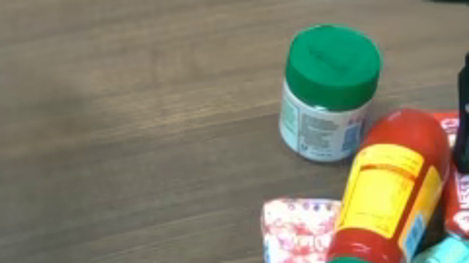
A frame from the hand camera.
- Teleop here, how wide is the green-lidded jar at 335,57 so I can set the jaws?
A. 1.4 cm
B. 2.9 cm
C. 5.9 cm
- C
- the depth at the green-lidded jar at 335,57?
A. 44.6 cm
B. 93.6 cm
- A
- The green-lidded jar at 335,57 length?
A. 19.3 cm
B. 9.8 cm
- B
